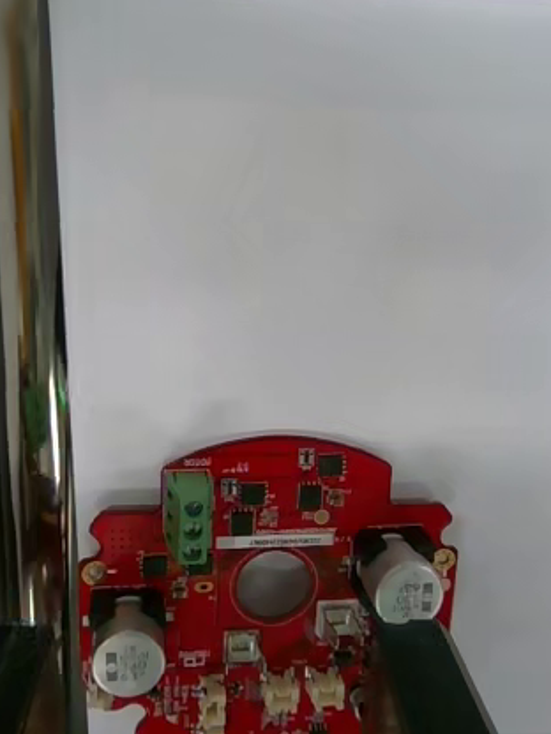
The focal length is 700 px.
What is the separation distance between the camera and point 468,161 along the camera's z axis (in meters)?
0.15

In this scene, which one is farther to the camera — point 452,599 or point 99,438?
point 452,599

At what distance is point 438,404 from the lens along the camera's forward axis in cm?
16.8

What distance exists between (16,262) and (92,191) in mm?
20

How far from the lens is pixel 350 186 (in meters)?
0.14

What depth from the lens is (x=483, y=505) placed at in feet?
0.60

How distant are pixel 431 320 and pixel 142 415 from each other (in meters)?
0.07

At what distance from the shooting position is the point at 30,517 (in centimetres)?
15.4

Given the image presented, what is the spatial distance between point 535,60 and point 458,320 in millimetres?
56

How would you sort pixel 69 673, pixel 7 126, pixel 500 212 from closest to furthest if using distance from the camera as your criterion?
pixel 7 126, pixel 500 212, pixel 69 673

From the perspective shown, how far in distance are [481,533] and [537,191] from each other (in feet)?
0.29

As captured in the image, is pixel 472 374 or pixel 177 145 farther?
pixel 472 374

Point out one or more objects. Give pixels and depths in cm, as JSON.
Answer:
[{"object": "circuit board", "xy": [269, 599], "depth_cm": 17.4}]

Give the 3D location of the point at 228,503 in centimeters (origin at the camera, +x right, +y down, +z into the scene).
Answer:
(-1.1, 3.2, 16.3)

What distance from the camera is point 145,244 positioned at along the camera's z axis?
0.14m

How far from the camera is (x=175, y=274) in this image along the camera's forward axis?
14.3 centimetres

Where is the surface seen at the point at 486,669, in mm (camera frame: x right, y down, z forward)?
(59, 85, 205)

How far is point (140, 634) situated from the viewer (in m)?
0.15
